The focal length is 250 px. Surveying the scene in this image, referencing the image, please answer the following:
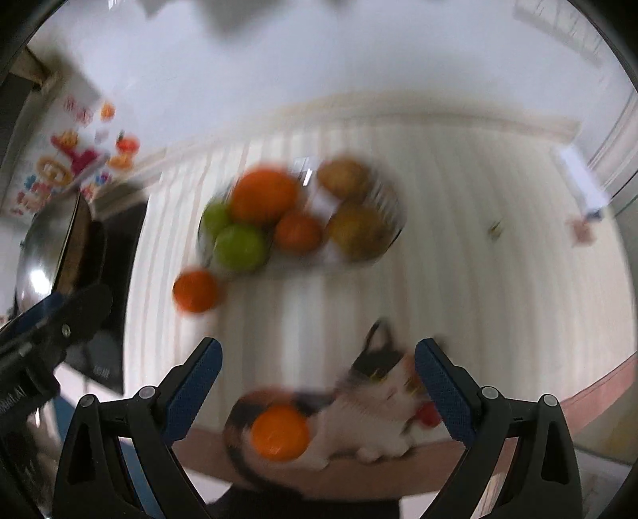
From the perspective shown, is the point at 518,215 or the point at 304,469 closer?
the point at 304,469

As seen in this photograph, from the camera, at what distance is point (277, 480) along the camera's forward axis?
226 mm

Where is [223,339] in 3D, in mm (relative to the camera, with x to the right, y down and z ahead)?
(-122, 88, 298)

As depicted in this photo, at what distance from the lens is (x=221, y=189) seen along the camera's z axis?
0.38 m

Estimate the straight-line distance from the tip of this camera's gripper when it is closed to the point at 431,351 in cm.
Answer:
6.0

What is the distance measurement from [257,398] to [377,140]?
40.9 cm

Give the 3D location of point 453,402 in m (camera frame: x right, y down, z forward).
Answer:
(0.048, 0.046, 0.068)

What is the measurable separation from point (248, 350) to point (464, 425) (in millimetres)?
270

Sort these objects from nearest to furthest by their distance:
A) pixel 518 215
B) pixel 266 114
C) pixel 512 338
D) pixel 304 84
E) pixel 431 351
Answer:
1. pixel 431 351
2. pixel 512 338
3. pixel 518 215
4. pixel 304 84
5. pixel 266 114

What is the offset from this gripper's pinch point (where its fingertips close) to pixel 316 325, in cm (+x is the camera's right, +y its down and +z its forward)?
(-0.2, 2.6, 15.2)

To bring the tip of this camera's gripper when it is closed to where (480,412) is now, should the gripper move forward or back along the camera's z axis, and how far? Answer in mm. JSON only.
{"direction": "back", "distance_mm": 74}

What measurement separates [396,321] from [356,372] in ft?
0.24

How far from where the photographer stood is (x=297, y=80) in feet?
0.95

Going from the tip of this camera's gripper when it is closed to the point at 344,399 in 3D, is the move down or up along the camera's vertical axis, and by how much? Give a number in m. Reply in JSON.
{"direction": "down", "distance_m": 0.105}

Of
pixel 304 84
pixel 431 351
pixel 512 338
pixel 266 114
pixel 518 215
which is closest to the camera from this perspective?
pixel 431 351

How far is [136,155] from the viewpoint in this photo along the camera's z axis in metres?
0.38

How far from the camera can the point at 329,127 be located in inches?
14.72

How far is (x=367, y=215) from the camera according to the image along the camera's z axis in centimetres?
24.0

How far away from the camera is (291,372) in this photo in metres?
0.27

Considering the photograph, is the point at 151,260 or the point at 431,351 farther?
the point at 151,260

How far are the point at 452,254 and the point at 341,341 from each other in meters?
0.17

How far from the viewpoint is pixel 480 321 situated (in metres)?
0.24

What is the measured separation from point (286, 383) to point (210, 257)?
0.620 ft

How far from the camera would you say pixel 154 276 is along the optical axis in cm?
35.7

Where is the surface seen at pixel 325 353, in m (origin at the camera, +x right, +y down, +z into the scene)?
(0.010, 0.092, 0.269)

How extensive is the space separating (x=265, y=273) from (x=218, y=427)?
0.22m

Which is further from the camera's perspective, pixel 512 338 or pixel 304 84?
pixel 304 84
